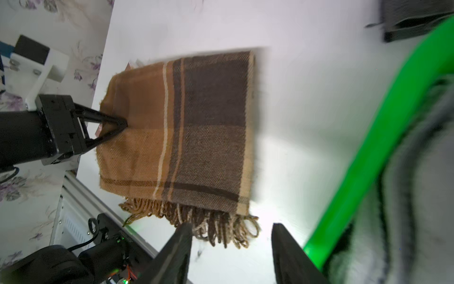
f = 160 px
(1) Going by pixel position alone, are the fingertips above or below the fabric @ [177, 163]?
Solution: Below
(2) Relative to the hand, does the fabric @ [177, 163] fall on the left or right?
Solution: Left
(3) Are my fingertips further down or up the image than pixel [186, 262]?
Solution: Up
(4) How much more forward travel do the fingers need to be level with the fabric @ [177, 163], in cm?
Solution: Roughly 15.3 cm
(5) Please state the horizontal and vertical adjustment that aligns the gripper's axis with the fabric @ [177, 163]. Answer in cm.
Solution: 8.2 cm to the left / 5.7 cm down
